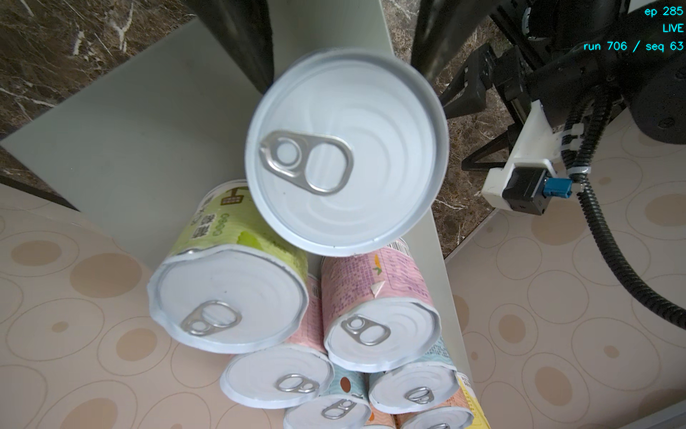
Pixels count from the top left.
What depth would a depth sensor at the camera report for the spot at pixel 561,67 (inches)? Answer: Estimated at 8.3 in.
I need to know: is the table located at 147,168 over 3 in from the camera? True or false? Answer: True
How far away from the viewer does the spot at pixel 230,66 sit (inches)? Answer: 4.7 in from the camera.
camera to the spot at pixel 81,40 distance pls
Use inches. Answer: Close to 14.8 in.
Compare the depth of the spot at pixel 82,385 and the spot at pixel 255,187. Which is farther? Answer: The spot at pixel 82,385 lies farther out.
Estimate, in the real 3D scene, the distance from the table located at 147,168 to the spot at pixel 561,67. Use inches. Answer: approx 13.0 in
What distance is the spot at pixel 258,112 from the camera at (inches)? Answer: Its depth is about 3.0 in.
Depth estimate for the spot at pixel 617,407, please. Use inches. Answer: 15.0 in or so.
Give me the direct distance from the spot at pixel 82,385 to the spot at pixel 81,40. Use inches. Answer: Estimated: 19.6 in.
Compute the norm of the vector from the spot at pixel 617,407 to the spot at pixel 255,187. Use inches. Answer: Roughly 24.5 in.
